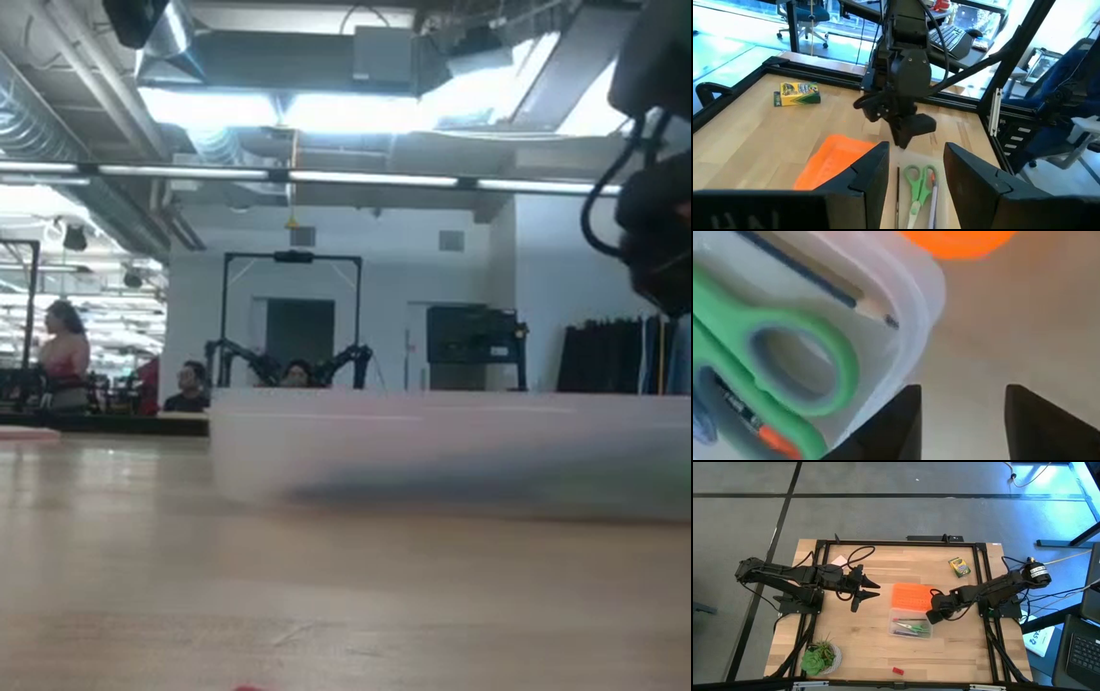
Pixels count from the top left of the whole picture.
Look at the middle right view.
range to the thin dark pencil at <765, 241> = 141 mm
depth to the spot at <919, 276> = 130 mm
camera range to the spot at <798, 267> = 139 mm
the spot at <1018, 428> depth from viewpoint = 96 mm
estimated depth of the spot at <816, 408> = 153 mm
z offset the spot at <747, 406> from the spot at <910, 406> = 79 mm
